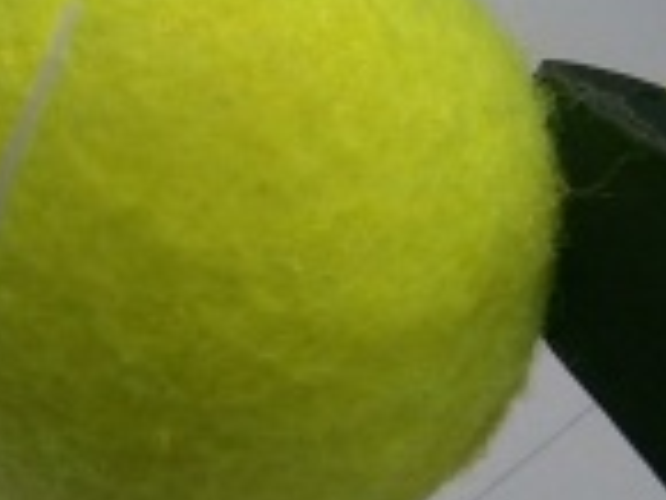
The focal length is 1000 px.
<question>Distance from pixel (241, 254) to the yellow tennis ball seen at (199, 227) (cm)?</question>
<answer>I get 0.4 cm.</answer>
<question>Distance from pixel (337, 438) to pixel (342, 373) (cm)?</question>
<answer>I get 0.6 cm.</answer>
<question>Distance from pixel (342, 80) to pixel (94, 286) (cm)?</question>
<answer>I get 2.6 cm.</answer>
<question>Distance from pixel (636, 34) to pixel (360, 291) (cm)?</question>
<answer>I get 43.1 cm.</answer>
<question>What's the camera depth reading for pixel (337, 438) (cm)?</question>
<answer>It's about 8.5 cm away.</answer>
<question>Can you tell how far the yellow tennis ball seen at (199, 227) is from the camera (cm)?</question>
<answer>The camera is 7.8 cm from the yellow tennis ball seen at (199, 227).</answer>
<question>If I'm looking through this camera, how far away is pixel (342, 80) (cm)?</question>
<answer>Looks like 8.2 cm.</answer>
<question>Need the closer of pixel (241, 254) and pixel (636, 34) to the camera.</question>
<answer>Pixel (241, 254) is nearer.</answer>
